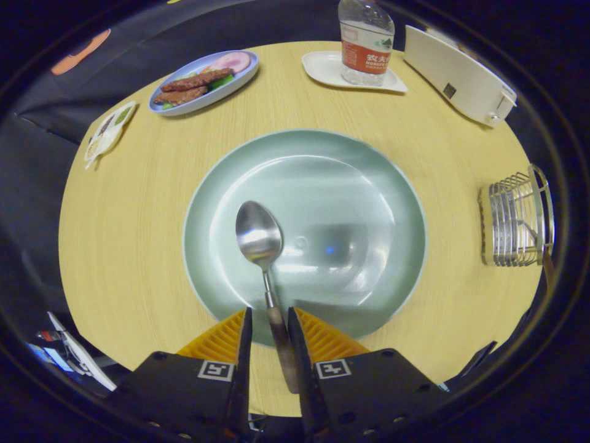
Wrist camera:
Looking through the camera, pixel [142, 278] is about 0.175 meters away.
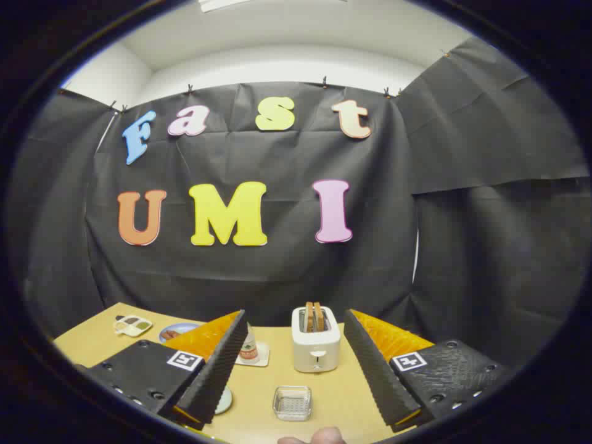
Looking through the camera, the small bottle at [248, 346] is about 0.408 meters away.
